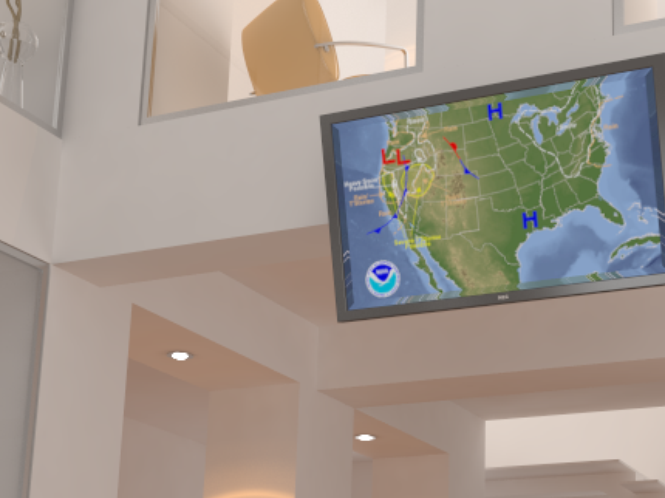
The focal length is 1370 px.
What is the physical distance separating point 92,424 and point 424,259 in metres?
1.99

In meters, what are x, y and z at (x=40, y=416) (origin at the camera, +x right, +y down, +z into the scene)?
(-1.27, 0.74, 6.08)

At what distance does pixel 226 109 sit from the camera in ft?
20.0

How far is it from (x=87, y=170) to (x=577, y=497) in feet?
21.1

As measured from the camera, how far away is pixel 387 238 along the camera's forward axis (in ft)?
17.5

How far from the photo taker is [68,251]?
627cm

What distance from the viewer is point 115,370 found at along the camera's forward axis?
6590mm

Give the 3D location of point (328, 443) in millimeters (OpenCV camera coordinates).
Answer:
(-26, 1187, 8361)

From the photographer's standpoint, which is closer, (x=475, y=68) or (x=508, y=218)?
(x=508, y=218)

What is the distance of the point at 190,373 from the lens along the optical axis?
8.04 m

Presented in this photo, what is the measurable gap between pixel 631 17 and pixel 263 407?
3.77 m

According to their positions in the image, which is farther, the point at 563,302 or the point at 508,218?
the point at 563,302

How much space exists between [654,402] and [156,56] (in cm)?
514

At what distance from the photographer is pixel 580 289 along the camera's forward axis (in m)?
4.95

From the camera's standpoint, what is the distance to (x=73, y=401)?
629 cm

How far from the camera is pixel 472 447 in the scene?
1039 centimetres

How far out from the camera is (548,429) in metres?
11.7

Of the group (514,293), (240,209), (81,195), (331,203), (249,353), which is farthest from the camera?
(249,353)

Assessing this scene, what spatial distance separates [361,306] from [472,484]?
5259 millimetres

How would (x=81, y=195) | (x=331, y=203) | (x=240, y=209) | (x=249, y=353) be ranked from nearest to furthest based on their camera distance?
1. (x=331, y=203)
2. (x=240, y=209)
3. (x=81, y=195)
4. (x=249, y=353)

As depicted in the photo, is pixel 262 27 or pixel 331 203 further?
pixel 262 27

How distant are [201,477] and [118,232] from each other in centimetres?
602

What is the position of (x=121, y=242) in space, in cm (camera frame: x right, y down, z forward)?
(-92, -2, 614)
